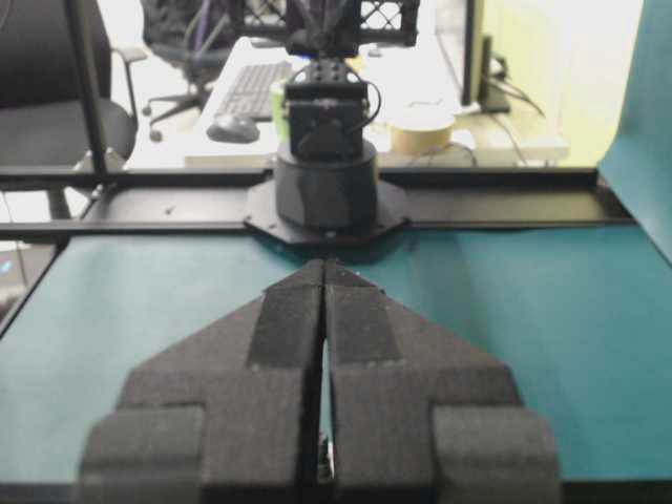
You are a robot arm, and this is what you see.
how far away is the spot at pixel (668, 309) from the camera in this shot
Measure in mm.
about 573 mm

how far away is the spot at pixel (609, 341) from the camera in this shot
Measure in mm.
about 534 mm

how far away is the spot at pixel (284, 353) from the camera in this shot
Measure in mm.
about 100 mm

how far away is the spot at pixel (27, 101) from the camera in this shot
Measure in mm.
about 2156 mm

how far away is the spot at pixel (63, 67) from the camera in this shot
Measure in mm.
about 2139 mm

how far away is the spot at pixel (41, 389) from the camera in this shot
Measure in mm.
about 504 mm

